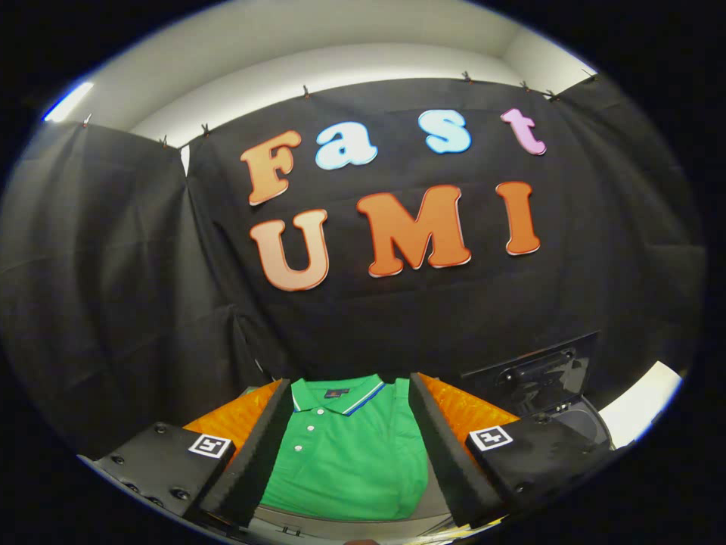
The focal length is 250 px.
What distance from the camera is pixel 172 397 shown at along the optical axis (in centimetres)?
60.7

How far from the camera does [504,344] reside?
888mm

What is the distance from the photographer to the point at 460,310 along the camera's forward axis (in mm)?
895

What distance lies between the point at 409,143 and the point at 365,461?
1069 millimetres

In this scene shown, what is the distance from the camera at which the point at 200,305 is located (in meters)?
0.881

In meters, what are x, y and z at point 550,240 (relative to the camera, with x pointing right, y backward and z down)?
(0.773, -0.793, -0.160)

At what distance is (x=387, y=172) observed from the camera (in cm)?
87.0

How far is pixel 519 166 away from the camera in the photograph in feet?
2.560

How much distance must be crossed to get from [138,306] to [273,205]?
0.717 meters

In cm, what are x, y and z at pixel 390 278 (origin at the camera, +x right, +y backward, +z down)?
(10.3, -92.1, 2.7)

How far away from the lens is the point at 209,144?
972mm

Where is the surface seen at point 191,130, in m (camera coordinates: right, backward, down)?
(-1.028, -0.997, -1.034)

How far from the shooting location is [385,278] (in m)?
0.924

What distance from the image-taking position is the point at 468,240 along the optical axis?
851 millimetres

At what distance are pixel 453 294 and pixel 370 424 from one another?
0.709 meters

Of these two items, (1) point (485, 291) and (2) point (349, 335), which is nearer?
(1) point (485, 291)

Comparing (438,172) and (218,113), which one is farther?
(218,113)

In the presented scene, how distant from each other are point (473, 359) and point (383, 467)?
0.865 meters

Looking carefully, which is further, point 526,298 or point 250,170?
point 250,170

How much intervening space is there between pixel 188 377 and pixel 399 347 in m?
0.881

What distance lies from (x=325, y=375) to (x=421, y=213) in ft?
3.007
